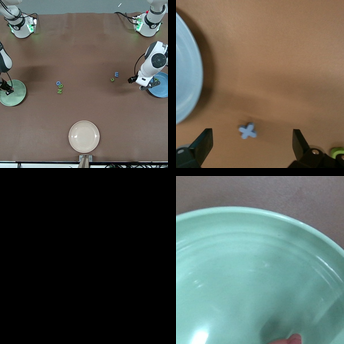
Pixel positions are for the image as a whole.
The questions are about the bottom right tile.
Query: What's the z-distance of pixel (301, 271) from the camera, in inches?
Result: 6.1 inches
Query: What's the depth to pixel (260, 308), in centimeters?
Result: 16.2 centimeters
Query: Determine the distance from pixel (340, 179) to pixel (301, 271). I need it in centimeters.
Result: 6.9 centimeters
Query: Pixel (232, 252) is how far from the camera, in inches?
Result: 6.2 inches
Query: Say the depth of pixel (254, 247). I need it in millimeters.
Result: 155 millimeters
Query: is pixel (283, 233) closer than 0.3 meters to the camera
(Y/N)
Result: Y
